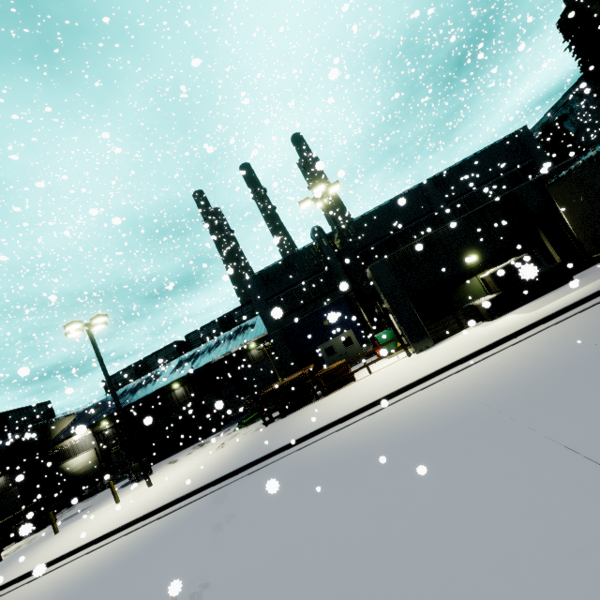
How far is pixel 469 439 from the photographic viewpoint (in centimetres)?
591

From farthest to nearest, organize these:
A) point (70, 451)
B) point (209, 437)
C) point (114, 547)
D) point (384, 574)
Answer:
1. point (70, 451)
2. point (209, 437)
3. point (114, 547)
4. point (384, 574)

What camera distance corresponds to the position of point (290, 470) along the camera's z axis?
912 centimetres

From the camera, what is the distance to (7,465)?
27.6m

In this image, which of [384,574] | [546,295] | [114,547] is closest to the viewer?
[384,574]

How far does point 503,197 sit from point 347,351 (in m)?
13.9

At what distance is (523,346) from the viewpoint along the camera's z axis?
30.6ft

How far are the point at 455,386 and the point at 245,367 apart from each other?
83.2 feet

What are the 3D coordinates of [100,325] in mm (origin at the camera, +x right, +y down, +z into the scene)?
(-12213, 1580, 18391)

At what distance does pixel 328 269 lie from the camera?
24.1m

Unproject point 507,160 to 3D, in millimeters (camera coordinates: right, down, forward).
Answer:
(15909, -10666, 22984)

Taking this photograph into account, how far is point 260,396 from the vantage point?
16.5m

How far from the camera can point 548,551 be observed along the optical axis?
10.4 feet

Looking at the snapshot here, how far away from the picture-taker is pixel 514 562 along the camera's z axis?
3221 mm

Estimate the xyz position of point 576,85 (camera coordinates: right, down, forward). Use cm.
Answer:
(3270, -2537, 3553)

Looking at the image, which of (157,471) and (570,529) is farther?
(157,471)

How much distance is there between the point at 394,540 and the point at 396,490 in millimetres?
1190

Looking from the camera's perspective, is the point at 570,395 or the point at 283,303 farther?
the point at 283,303

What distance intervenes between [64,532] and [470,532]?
21364 mm

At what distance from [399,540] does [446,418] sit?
3.65m

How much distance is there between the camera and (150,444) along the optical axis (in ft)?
88.6

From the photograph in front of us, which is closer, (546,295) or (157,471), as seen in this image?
(546,295)

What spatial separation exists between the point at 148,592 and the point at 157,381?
2284 cm
